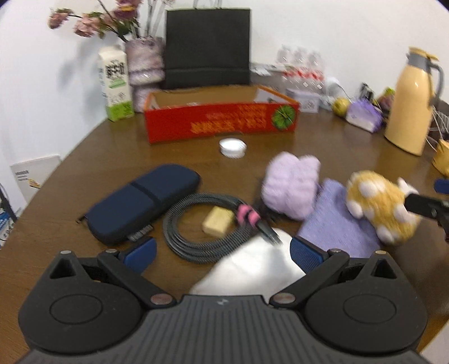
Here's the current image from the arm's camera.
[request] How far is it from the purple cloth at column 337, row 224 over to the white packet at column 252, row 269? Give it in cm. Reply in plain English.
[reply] The 3D distance between the purple cloth at column 337, row 224 and the white packet at column 252, row 269 comes to 11.9 cm.
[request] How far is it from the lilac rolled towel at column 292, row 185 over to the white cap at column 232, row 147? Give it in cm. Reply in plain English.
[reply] The 3D distance between the lilac rolled towel at column 292, row 185 and the white cap at column 232, row 147 comes to 15.5 cm.
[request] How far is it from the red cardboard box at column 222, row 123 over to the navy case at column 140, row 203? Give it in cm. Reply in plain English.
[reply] The 3D distance between the red cardboard box at column 222, row 123 and the navy case at column 140, row 203 comes to 25.4 cm.
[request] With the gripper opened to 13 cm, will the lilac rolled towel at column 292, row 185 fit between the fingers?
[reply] Yes
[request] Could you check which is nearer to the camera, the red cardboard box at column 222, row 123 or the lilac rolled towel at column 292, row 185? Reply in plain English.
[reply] Comparing the red cardboard box at column 222, row 123 and the lilac rolled towel at column 292, row 185, the smaller distance from the camera belongs to the lilac rolled towel.
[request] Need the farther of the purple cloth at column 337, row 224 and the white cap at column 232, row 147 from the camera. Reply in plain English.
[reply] Looking at the purple cloth at column 337, row 224 and the white cap at column 232, row 147, the one further back is the white cap.
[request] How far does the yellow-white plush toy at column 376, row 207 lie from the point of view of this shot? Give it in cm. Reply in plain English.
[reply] Looking through the camera, the yellow-white plush toy at column 376, row 207 is about 18.2 cm away.
